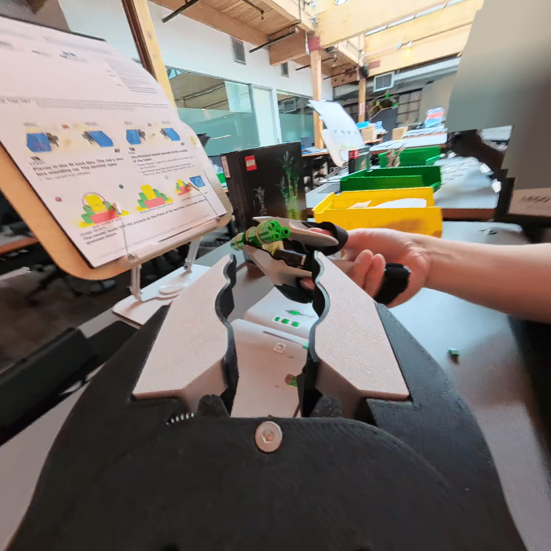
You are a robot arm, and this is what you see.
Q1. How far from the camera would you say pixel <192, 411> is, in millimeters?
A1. 66 millimeters

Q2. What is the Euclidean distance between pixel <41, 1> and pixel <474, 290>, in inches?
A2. 206.3 inches

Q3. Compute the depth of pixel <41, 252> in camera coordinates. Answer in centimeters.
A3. 125.1 centimeters

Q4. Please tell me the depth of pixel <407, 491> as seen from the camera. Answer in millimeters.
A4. 43 millimeters

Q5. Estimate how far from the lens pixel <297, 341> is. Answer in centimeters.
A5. 33.1 centimeters

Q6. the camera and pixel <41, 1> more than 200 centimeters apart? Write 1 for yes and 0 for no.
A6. 1

